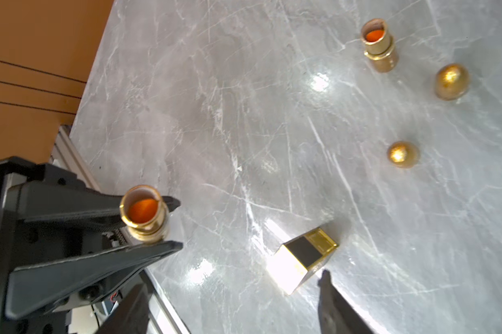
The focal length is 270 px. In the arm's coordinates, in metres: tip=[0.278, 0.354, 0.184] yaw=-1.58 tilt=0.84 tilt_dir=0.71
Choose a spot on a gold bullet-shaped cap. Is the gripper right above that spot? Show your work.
Gold bullet-shaped cap: pixel (453, 79)
Going straight down, the gripper lands at: (353, 230)
Error right in the picture ≈ 0.072 m
Error up in the picture ≈ 0.098 m
Picture right, in the arm's axes = (cos(yaw), sin(yaw)) = (cos(-1.58), sin(-1.58)) = (-0.009, -1.000)
Picture up, in the arm's axes = (-sin(yaw), cos(yaw)) = (1.000, -0.009)
Move = error right × picture right + error up × picture up = 0.072 × (-0.009, -1.000) + 0.098 × (1.000, -0.009) = (0.097, -0.073) m
New position = tip + move = (0.278, 0.354) + (0.097, -0.073) = (0.375, 0.281) m
Distance to move = √(0.097² + (-0.073)²) = 0.121 m
Lined up (within 0.02 m)? 0.121 ≥ 0.02, so no
